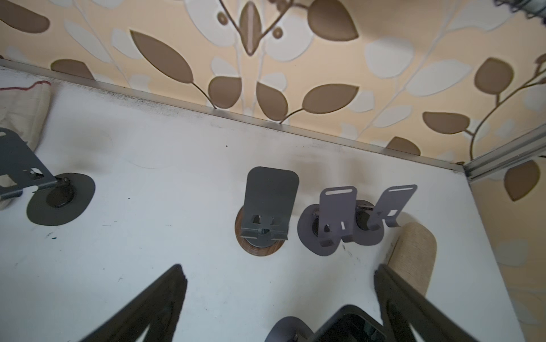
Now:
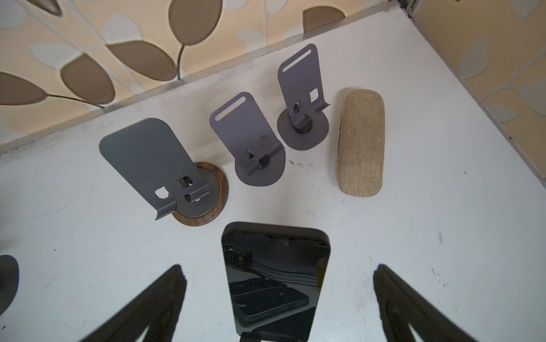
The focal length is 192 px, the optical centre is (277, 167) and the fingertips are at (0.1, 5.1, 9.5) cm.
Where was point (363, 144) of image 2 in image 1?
[413, 274]
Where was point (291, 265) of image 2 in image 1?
out of view
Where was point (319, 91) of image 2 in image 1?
[397, 212]
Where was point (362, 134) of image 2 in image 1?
[415, 265]
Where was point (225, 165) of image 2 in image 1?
[293, 216]
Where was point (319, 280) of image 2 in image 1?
out of view
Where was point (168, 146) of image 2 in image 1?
[288, 193]
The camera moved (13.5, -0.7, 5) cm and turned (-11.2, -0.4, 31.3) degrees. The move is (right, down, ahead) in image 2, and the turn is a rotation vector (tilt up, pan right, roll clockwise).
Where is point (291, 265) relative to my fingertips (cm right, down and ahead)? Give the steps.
Match in image 1: out of view, so can't triangulate
Depth by eye ≈ 13.2 cm
Right of the camera ≈ 1.0 cm
Down from the camera ≈ 6.2 cm
From the fingertips = (right, down, depth) - fingertips = (1.0, 6.2, 13.2) - (0.1, 5.1, 9.5) = (0.9, 1.1, 3.7) cm
If I closed now, would that point be between the fingertips? no
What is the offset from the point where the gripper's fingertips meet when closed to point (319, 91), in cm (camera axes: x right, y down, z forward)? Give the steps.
Match in image 1: (397, 212)
Lens distortion: small
With the camera's turn undone = (397, 212) rotated by (11.2, 0.4, -31.3) degrees = (396, 106)
Shift in x = 396 - 319 = 77 px
Pixels from centre = 396 - 277 = 119 px
Depth = (focal length · move right - pixels from centre · move ahead) / shift = (192 · 13.5 - 119 · 5) / 77 = (2592 - 595) / 77 = 1997 / 77 = 25.9 cm
Right of the camera ≈ 5.8 cm
Down from the camera ≈ -9.6 cm
From the fingertips = (right, down, depth) - fingertips = (5.8, -9.6, 25.9) - (0.1, 5.1, 9.5) = (5.7, -14.7, 16.4) cm
If I closed now, would that point be between the fingertips? no
